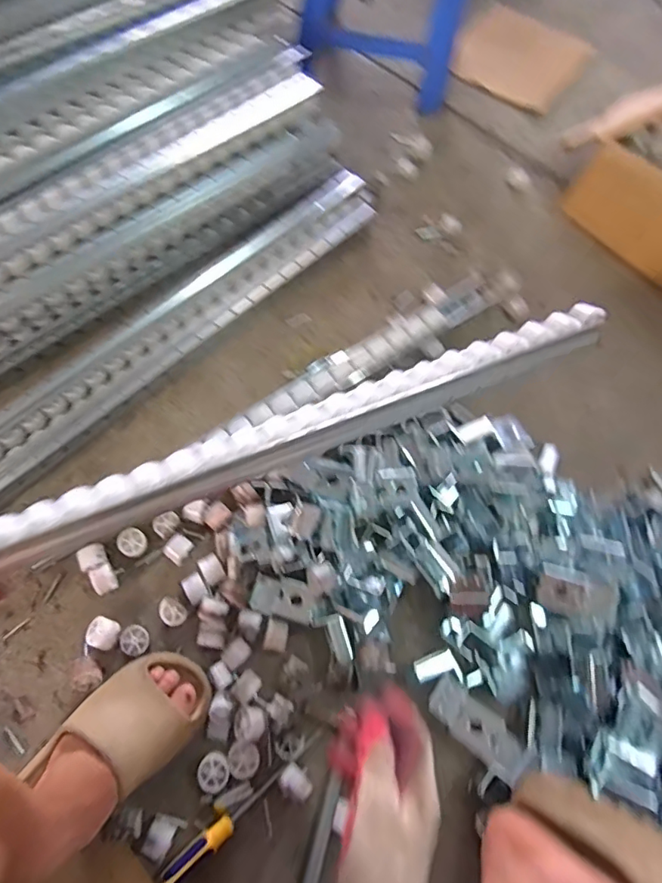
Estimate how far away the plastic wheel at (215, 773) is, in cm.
59.2
